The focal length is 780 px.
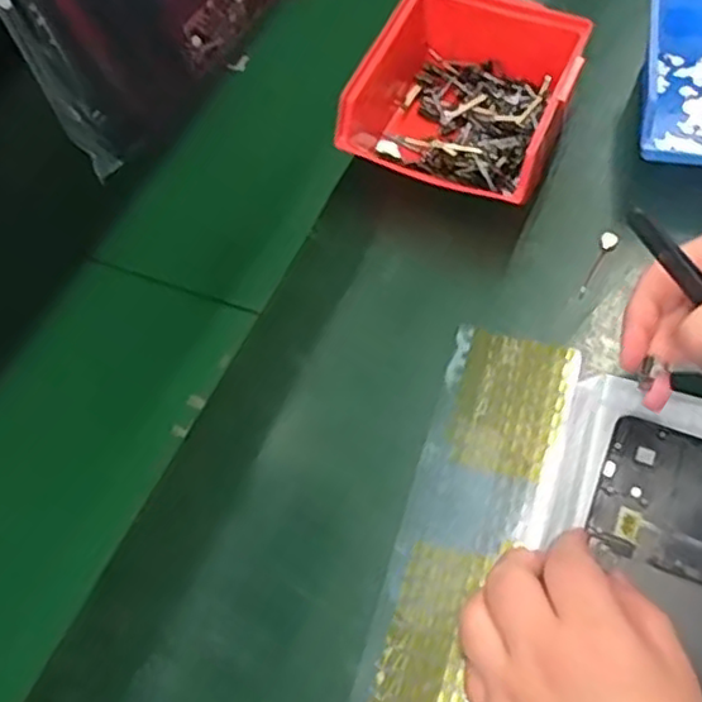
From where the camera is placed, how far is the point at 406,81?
52.3cm

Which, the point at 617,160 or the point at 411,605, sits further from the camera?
the point at 617,160

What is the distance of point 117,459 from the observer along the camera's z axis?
58.6 cm

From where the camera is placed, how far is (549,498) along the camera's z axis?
1.269 feet

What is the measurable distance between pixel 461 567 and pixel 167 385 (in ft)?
1.064

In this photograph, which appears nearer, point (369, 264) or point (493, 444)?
point (493, 444)

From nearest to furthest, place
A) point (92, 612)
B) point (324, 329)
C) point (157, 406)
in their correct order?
point (92, 612)
point (324, 329)
point (157, 406)

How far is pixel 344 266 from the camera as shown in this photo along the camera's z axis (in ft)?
1.561

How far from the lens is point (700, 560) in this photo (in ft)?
1.171

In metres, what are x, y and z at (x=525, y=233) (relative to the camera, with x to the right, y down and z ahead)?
(0.108, -0.072, 0.464)

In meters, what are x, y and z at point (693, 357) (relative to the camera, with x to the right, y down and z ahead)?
(0.156, 0.003, 0.337)

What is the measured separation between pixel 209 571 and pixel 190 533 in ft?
0.067

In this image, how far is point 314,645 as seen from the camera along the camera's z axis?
378mm

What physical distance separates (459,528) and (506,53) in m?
0.305

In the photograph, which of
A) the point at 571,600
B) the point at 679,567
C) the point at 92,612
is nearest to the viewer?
the point at 571,600

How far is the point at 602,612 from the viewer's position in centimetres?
30.7

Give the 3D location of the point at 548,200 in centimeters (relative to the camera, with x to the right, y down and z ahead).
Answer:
(12.5, -9.5, 47.4)

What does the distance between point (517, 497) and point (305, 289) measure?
176mm

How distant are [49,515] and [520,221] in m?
0.357

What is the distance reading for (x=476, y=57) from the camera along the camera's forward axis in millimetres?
507

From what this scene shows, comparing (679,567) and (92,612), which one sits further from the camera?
(92,612)

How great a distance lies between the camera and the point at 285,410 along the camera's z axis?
42.6 centimetres

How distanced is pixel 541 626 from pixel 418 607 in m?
0.078
